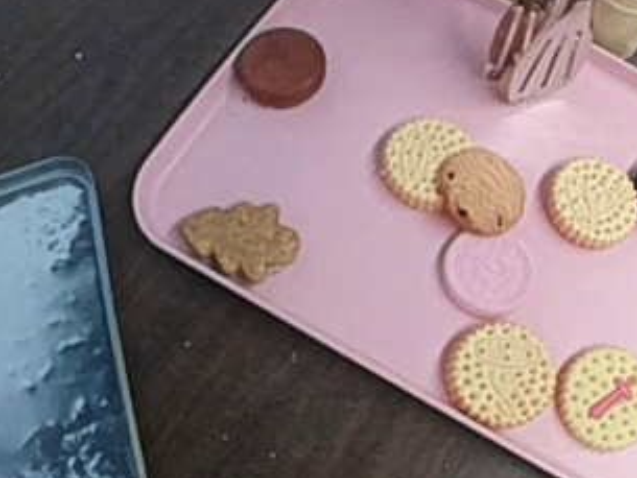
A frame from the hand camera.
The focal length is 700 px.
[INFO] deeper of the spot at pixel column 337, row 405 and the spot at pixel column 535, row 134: The spot at pixel column 535, row 134
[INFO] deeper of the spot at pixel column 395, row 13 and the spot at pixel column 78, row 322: The spot at pixel column 395, row 13
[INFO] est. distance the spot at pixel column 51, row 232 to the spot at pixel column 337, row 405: 16.7 centimetres
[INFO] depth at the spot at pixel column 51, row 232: 34.0 centimetres
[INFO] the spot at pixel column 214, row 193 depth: 34.4 centimetres
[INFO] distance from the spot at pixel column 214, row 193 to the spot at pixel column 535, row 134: 16.6 centimetres
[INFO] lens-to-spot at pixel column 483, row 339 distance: 30.2 centimetres
